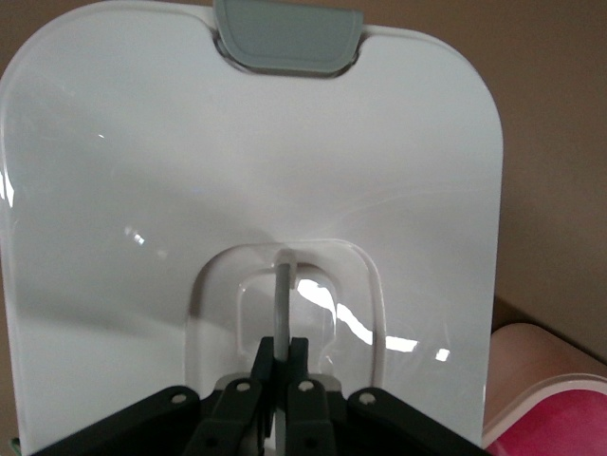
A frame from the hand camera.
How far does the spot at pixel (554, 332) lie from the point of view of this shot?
Looks like 0.493 m.

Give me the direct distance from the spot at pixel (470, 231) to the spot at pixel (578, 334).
~0.449 m

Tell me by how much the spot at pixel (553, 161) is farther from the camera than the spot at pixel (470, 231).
Approximately 0.245 m.

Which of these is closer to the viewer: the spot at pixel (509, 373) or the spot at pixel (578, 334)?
The spot at pixel (509, 373), it seems.

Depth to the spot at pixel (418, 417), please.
Looks like 0.101 m.

